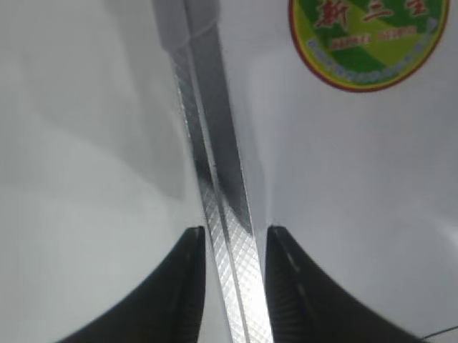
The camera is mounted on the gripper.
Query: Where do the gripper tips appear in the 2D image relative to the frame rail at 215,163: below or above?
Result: Below
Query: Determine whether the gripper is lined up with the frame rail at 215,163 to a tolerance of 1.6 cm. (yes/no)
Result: No
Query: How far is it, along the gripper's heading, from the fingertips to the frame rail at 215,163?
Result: 20 mm
